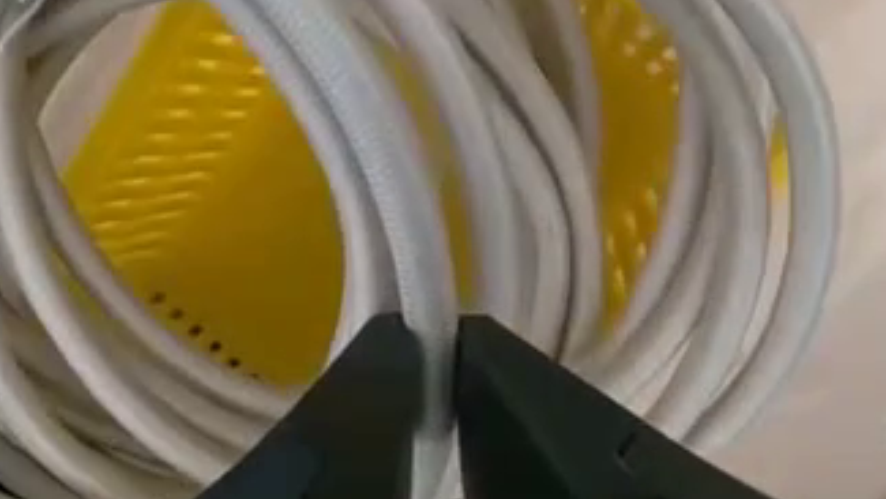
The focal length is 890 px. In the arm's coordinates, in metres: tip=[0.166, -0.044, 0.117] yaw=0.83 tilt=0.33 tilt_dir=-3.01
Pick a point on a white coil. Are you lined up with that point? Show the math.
White coil: at (402, 298)
Where the gripper would land: (525, 207)
Error right in the picture ≈ -0.004 m
Error up in the picture ≈ 0.009 m (measured parallel to the ground, though from here the point appears below the landing spot)
Picture right, in the arm's axes = (cos(yaw), sin(yaw)) = (cos(0.83), sin(0.83)) = (0.675, 0.738)
Picture up, in the arm's axes = (-sin(yaw), cos(yaw)) = (-0.738, 0.675)
Move = error right * picture right + error up * picture up = -0.004 * (0.675, 0.738) + 0.009 * (-0.738, 0.675) = (-0.009, 0.003) m
Goal = tip + move = (0.166, -0.044) + (-0.009, 0.003) = (0.157, -0.041) m
Distance to move = sqrt((-0.009)^2 + 0.003^2) = 0.009 m
Lined up (within 0.02 m)? 0.009 < 0.02, so yes
